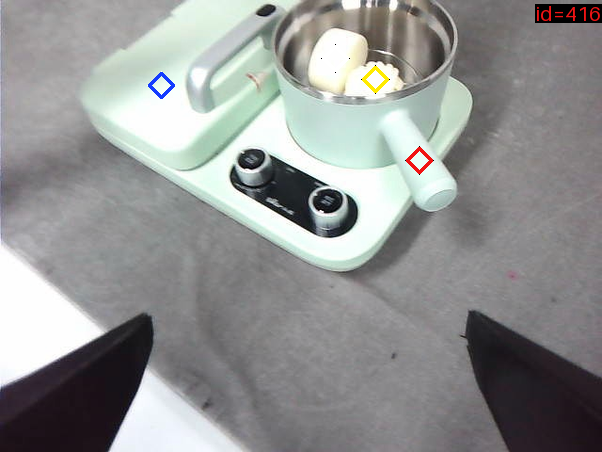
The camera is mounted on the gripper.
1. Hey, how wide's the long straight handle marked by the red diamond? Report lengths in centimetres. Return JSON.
{"value_cm": 2.7}
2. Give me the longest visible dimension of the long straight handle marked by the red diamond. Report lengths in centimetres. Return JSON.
{"value_cm": 8.6}
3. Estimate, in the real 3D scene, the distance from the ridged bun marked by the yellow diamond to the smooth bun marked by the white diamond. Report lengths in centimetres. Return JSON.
{"value_cm": 4.1}
